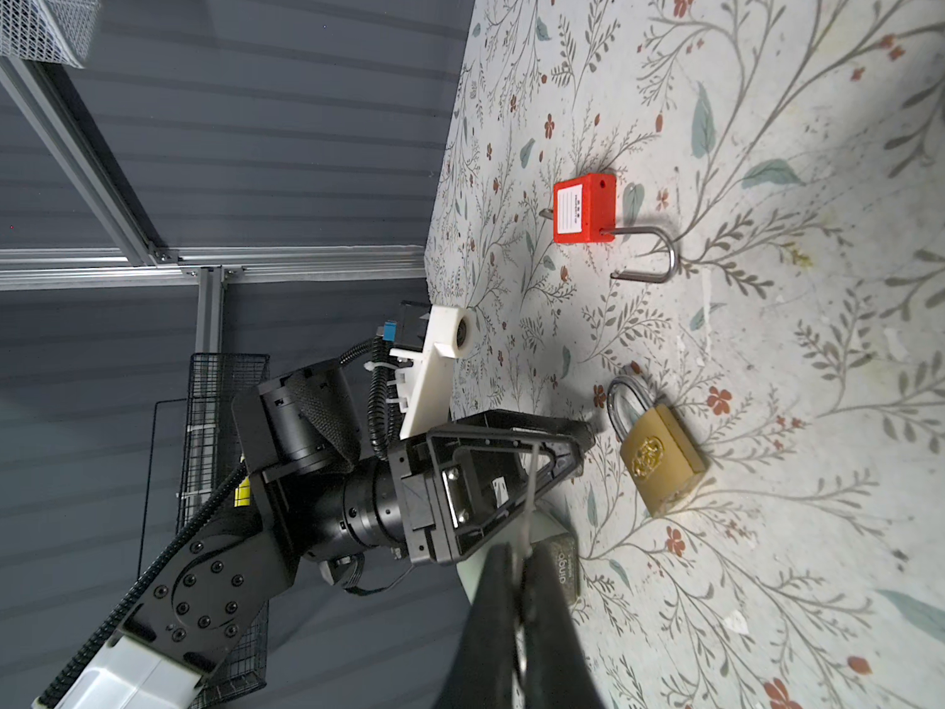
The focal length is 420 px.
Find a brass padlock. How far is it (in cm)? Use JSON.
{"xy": [659, 454], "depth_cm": 22.2}
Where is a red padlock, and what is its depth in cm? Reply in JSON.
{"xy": [583, 197], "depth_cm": 26.4}
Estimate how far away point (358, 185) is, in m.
0.71
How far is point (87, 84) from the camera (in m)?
0.49
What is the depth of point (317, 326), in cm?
78.3
